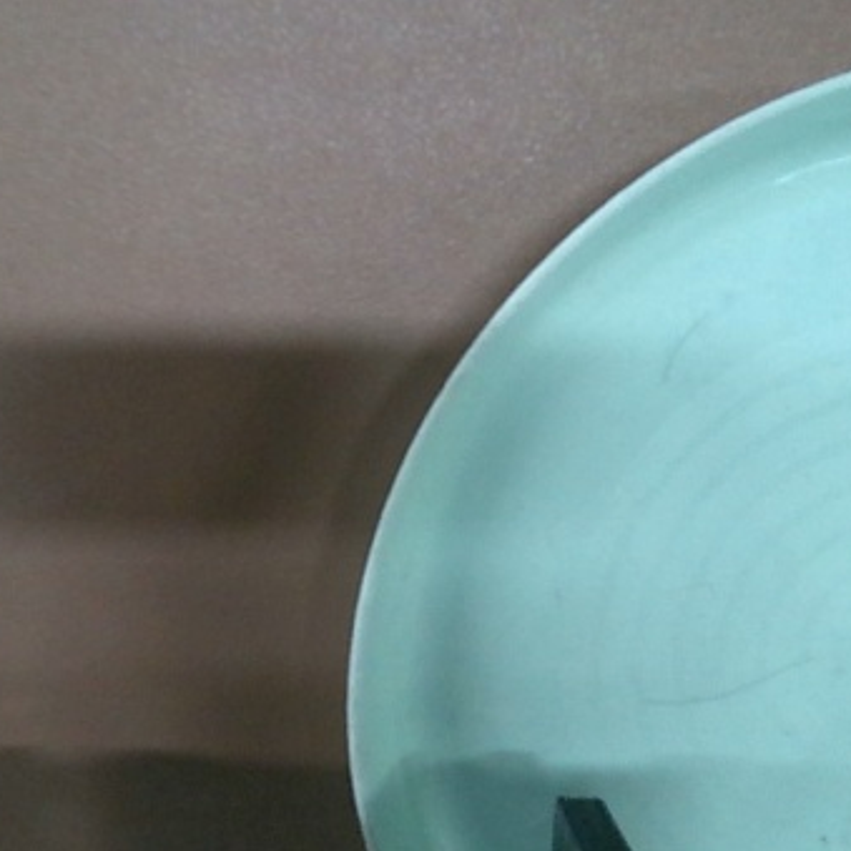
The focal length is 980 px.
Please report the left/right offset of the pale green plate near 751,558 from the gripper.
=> 7.9 cm to the right
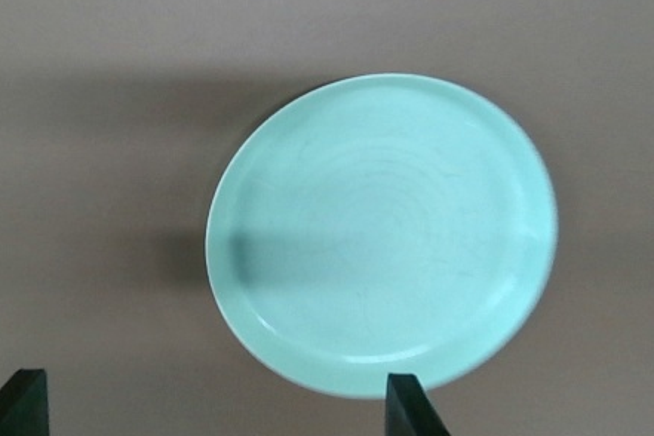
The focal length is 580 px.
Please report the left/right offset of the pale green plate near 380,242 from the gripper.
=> 8.0 cm to the right
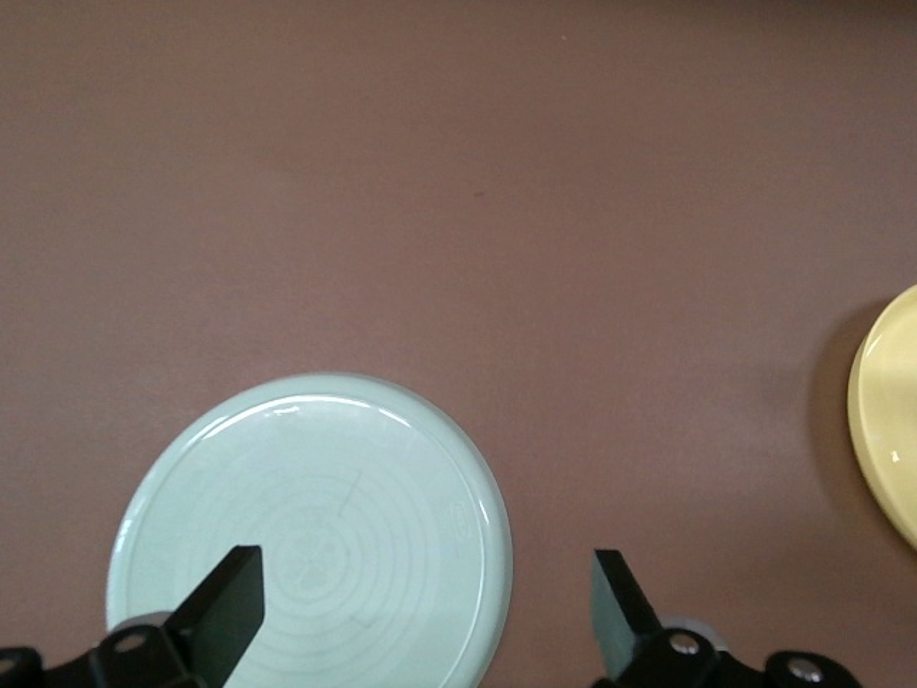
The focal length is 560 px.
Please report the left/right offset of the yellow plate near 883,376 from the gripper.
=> 24.1 cm to the right
